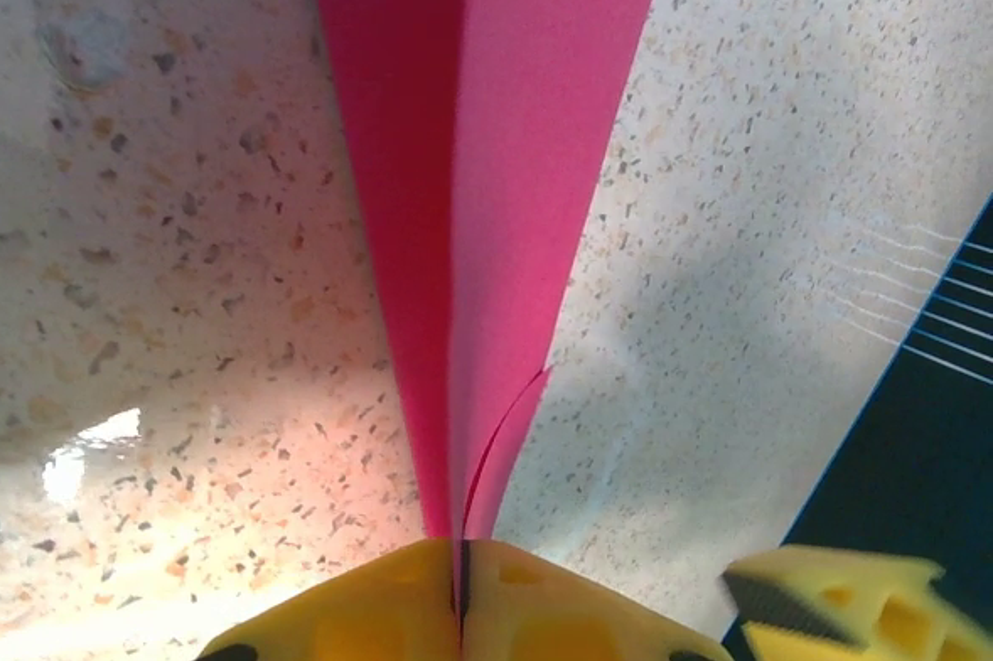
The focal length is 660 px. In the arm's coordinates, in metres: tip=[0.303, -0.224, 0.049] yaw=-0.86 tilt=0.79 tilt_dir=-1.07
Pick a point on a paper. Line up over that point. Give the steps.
Paper: at (489, 182)
Where the gripper would land: (309, 435)
Error right in the picture ~ 0.035 m
Error up in the picture ~ 0.040 m
Picture right, in the arm's axes = (cos(yaw), sin(yaw)) = (cos(-0.86), sin(-0.86)) = (0.652, -0.758)
Picture up, in the arm's axes = (-sin(yaw), cos(yaw)) = (0.758, 0.652)
Move = error right * picture right + error up * picture up = 0.035 * (0.652, -0.758) + 0.040 * (0.758, 0.652) = (0.053, 0.000) m
New position = tip + move = (0.303, -0.224) + (0.053, 0.000) = (0.356, -0.224) m
Length of the move = sqrt(0.053**2 + 0.000**2) = 0.053 m
Lined up to begin with (within 0.02 m)? 0.053 >= 0.02, so no
